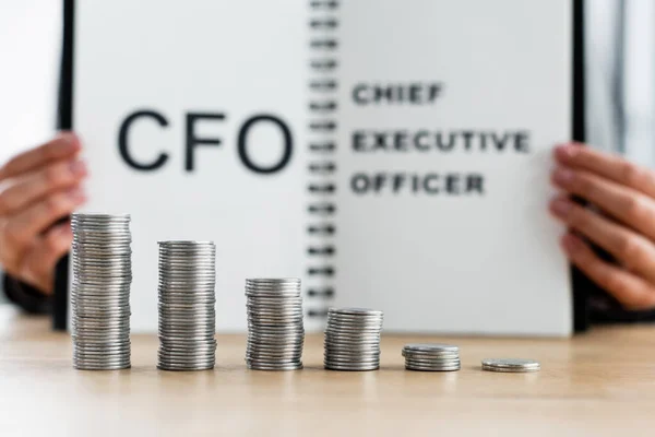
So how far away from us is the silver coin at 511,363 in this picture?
577 mm.
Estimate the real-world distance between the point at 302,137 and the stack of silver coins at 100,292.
Straight line: 214 mm.
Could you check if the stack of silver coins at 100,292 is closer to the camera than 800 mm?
Yes.
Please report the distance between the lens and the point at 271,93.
743 mm.
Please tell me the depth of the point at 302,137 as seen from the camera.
That's 745 mm.
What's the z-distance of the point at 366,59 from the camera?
It's roughly 754 mm from the lens.
